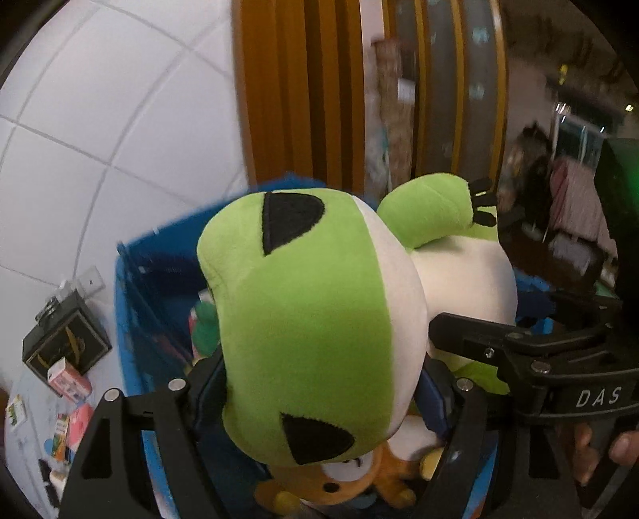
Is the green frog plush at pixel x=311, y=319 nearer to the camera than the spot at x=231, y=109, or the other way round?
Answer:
The green frog plush at pixel x=311, y=319.
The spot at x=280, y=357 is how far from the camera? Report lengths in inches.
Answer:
2.7 inches.
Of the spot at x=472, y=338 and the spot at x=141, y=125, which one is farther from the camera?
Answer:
The spot at x=141, y=125.
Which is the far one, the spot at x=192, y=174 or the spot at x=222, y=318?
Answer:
The spot at x=192, y=174.
